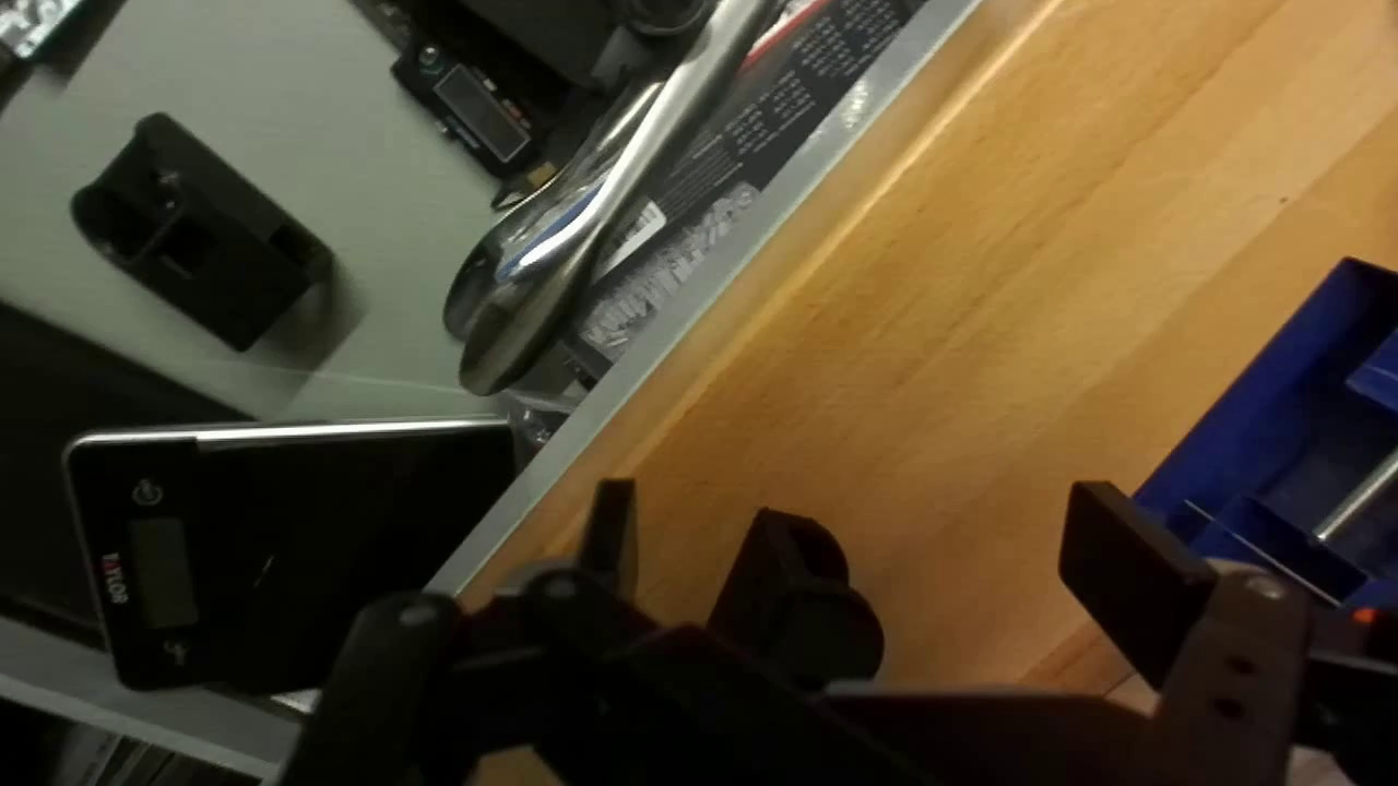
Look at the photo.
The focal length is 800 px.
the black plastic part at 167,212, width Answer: Approx. 5.8 centimetres.
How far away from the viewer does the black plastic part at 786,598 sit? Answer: Approx. 24.6 centimetres.
